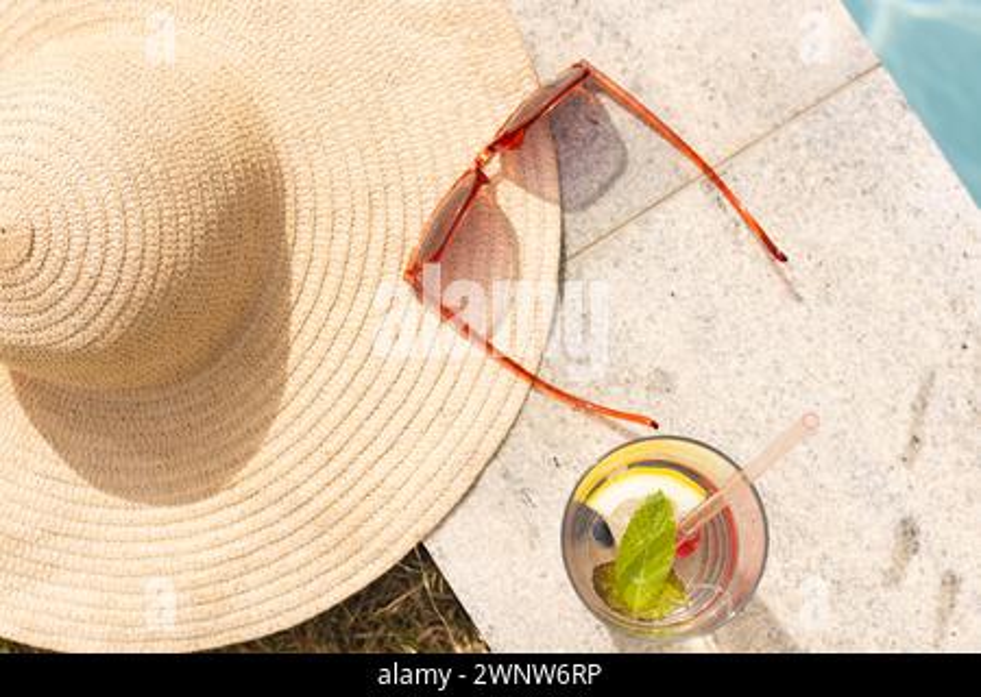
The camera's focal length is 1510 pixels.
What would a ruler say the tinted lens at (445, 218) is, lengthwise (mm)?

50

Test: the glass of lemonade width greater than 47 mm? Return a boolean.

true

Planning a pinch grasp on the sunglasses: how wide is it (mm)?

148

